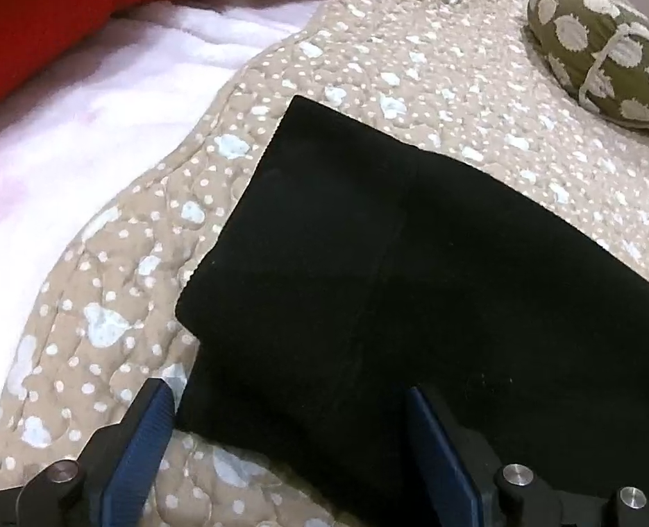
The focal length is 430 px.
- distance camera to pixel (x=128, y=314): 11.9 cm
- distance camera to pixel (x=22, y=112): 17.7 cm
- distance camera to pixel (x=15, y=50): 15.0 cm
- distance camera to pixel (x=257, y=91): 19.5 cm
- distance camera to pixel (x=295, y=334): 11.4 cm
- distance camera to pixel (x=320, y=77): 21.4 cm
